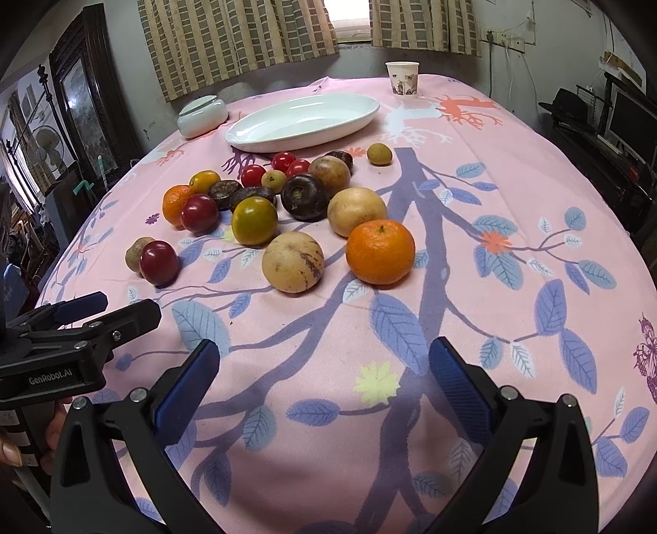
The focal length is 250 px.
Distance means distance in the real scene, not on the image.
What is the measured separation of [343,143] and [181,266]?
0.247 m

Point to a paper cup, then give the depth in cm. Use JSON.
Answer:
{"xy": [403, 77], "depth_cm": 38.5}

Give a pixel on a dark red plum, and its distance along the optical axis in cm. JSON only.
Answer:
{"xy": [159, 263], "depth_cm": 18.2}

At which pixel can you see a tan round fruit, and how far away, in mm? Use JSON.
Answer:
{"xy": [292, 262], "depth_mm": 150}

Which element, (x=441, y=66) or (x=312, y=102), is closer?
(x=312, y=102)

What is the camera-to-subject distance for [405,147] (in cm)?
27.4

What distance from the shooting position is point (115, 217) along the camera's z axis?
12.54 inches

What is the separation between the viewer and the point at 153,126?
1.102 m

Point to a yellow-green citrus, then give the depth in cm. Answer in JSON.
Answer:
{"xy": [253, 221], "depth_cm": 18.6}

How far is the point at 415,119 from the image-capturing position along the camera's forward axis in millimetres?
330

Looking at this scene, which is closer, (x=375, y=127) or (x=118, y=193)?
(x=375, y=127)

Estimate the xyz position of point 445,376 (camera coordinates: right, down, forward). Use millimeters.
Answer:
(51, 46, 91)

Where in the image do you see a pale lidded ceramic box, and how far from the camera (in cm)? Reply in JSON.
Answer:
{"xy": [202, 113], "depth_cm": 47.1}

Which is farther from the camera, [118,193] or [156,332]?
[118,193]

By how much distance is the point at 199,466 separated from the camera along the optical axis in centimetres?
9.5

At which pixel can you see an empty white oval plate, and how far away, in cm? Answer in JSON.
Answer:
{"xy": [302, 121], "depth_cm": 38.7}

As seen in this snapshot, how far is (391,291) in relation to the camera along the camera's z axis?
0.157 metres

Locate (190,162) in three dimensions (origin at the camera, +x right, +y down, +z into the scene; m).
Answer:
(-0.244, -0.191, 0.383)

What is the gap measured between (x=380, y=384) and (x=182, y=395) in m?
0.095

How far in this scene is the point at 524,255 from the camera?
0.480 ft

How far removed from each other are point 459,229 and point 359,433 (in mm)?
162

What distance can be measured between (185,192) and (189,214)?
0.137 feet

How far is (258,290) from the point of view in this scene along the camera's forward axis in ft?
0.571
